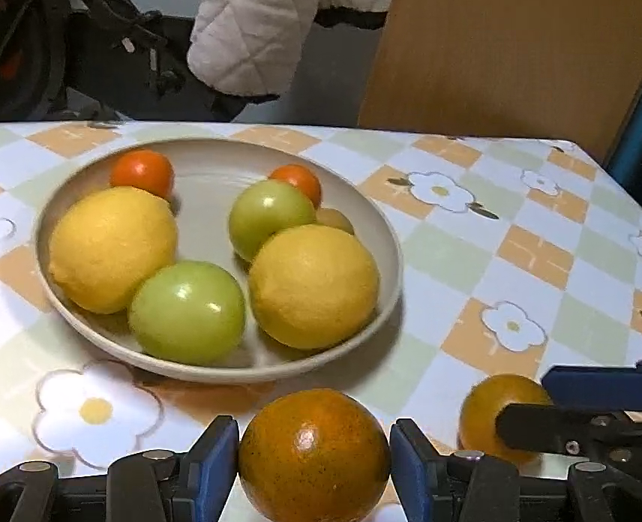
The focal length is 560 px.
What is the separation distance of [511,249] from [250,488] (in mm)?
299

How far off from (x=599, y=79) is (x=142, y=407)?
1.975 feet

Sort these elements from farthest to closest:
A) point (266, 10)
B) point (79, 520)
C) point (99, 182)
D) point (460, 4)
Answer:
1. point (266, 10)
2. point (460, 4)
3. point (99, 182)
4. point (79, 520)

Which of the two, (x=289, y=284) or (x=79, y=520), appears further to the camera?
(x=289, y=284)

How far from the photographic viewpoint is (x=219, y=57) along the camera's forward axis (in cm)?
75.1

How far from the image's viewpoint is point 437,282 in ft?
1.105

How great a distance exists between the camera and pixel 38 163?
352 mm

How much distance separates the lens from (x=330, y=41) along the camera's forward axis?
3.944 ft

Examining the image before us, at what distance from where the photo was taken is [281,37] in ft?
2.430

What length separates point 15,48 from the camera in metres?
1.008

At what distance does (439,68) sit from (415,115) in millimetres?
68

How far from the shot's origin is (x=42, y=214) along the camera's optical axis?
0.877 ft

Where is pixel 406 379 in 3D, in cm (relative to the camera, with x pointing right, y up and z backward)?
(4.2, -5.8, -27.2)

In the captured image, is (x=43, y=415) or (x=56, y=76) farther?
(x=56, y=76)

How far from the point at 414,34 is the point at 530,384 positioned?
486 millimetres

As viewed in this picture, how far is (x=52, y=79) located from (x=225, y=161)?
2.988 ft

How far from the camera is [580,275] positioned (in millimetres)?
381

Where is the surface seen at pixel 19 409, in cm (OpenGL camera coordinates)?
(-12.9, -6.2, -20.9)

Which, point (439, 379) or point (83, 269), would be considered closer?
point (83, 269)

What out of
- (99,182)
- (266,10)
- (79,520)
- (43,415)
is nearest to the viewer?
(79,520)

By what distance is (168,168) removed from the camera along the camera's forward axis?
12.39 inches

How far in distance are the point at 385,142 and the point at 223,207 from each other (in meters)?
0.194

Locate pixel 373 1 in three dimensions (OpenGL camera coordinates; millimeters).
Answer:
(75, 374, -746)
